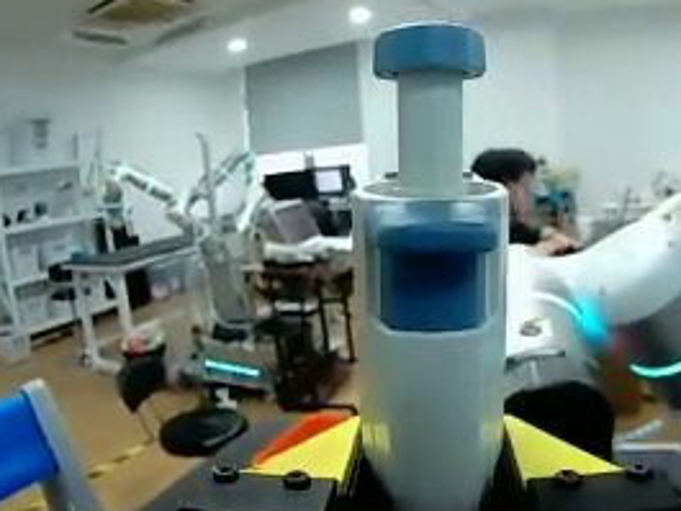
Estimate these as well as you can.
the pipette seen at (433, 424) vs the spot at (37, 322) farther: the spot at (37, 322)
the spot at (96, 11) depth (from camera): 3.72 m
the spot at (70, 206) depth (from camera): 4.63 m
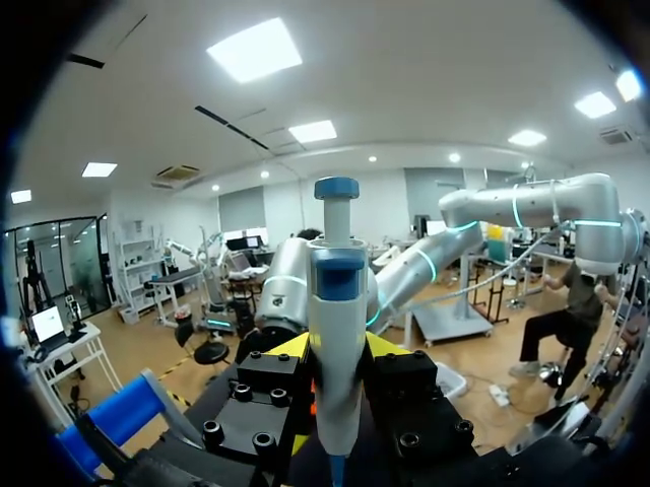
the spot at (512, 310) vs the pipette seen at (338, 303) farther: the spot at (512, 310)
the spot at (158, 192) depth (from camera): 3.62 m
the spot at (457, 401) depth (from camera): 1.07 m
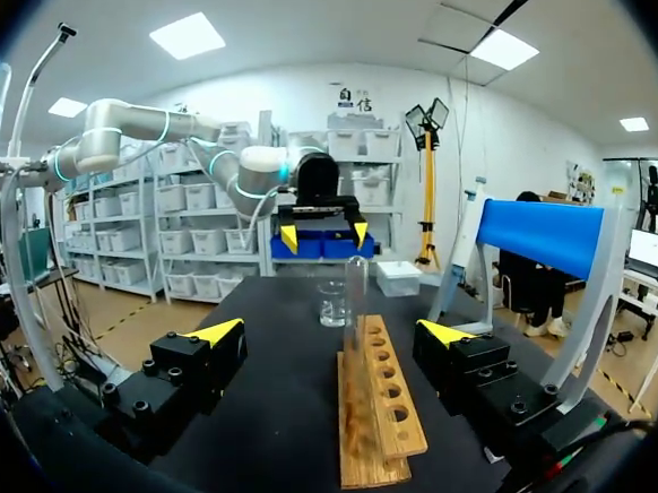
the spot at (336, 195) vs the spot at (269, 85) farther: the spot at (269, 85)
the white tip box seen at (397, 278) depth (from camera): 0.62 m
the spot at (389, 284) depth (from camera): 0.62 m
